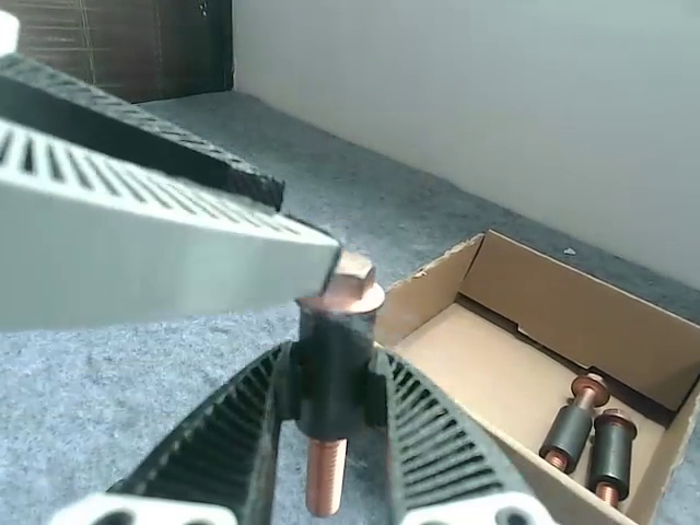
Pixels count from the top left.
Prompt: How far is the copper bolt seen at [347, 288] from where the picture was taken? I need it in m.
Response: Depth: 0.105 m.

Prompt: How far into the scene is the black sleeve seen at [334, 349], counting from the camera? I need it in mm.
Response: 108 mm from the camera.

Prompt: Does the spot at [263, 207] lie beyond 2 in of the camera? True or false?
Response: true

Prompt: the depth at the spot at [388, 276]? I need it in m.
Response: I'd estimate 0.381 m.

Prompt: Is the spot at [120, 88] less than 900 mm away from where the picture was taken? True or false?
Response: true

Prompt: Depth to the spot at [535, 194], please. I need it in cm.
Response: Depth: 48.3 cm.

